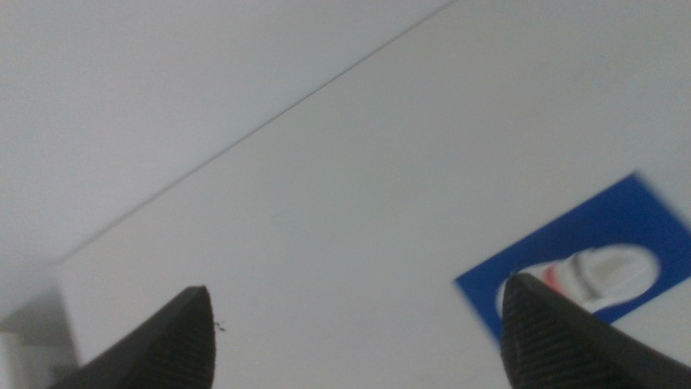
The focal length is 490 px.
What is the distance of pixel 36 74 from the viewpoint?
409 millimetres

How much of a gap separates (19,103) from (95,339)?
30.5 centimetres

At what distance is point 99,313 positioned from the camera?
0.601 metres

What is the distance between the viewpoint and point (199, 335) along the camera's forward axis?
10.7 cm

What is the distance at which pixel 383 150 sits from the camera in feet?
1.811

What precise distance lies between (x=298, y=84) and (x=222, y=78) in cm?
10.0

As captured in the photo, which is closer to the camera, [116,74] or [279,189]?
[116,74]

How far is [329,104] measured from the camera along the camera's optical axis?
60.2cm

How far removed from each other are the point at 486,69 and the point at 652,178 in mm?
202

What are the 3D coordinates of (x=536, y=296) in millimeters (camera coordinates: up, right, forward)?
(-21, 39, 103)

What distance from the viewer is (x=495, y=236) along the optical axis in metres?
0.474

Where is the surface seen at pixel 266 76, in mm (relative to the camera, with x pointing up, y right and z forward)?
(137, -96, 553)

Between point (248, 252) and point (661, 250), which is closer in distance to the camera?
point (661, 250)

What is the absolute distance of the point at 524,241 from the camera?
0.463 m

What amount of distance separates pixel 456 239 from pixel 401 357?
0.126 metres

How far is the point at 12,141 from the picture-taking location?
0.447 metres

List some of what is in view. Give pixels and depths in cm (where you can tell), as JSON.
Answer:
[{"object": "mat", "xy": [605, 231], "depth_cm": 44.2}, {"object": "shoe", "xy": [588, 275]}]

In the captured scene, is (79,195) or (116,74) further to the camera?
(79,195)
